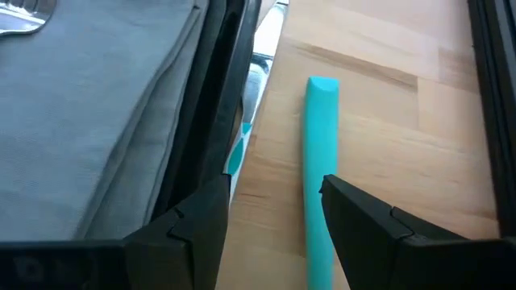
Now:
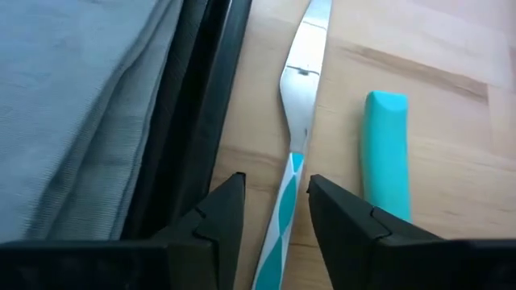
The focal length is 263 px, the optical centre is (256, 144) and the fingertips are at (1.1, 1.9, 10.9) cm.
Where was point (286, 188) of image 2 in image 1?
[235, 148]
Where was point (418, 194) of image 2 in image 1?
[351, 161]
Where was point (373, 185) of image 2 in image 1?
[308, 152]
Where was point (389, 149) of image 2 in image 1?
[321, 120]
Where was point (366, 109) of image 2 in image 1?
[306, 91]
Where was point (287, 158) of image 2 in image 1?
[239, 127]
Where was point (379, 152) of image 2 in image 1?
[313, 123]
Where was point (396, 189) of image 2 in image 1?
[325, 152]
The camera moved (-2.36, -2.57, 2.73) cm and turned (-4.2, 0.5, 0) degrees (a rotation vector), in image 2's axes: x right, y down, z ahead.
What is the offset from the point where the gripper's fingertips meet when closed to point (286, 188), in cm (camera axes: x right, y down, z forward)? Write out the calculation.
Same point in image 1: (235, 148)
Lens distortion: small
Corrected for the turn = (235, 148) rotated by (4.2, -0.5, 0) degrees = (233, 129)
Disparity in y = 129 − 188 = -59 px
Pixels from centre = 129 − 144 = -15 px
Depth = (focal length × move down − pixels from centre × move ahead) ÷ disparity = (263 × (-2.57) − (-15) × 2.73) ÷ (-59) = (-675.91 − (-40.95)) ÷ (-59) = -634.96 ÷ (-59) = 10.8 cm
Right of the camera = (x − centre x) × depth ÷ focal length = (286 − 256) × 10.8 ÷ 263 = 1.2 cm
Down from the camera = (y − centre y) × depth ÷ focal length = (188 − 144) × 10.8 ÷ 263 = 1.8 cm
From the fingertips = (right, down, depth) − fingertips = (1.2, 1.8, 10.8) − (1.1, 1.9, 10.9) = (0.1, -0.1, -0.1) cm
Between the fingers? yes
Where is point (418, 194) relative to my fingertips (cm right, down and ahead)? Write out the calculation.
Same point in image 1: (351, 161)
Lens distortion: small
Corrected for the turn = (351, 161) rotated by (4.2, -0.5, 0) degrees = (348, 142)
Disparity in x = 348 − 418 = -70 px
Pixels from centre = 348 − 256 = 92 px
Depth = (focal length × move right − pixels from centre × move ahead) ÷ disparity = (263 × (-2.36) − 92 × 2.73) ÷ (-70) = (-620.68 − 251.16) ÷ (-70) = -871.84 ÷ (-70) = 12.5 cm
Right of the camera = (x − centre x) × depth ÷ focal length = (418 − 256) × 12.5 ÷ 263 = 7.7 cm
Down from the camera = (y − centre y) × depth ÷ focal length = (194 − 144) × 12.5 ÷ 263 = 2.4 cm
From the fingertips = (right, down, depth) − fingertips = (7.7, 2.4, 12.5) − (1.1, 1.9, 10.9) = (6.6, 0.5, 1.6) cm
Between the fingers? no
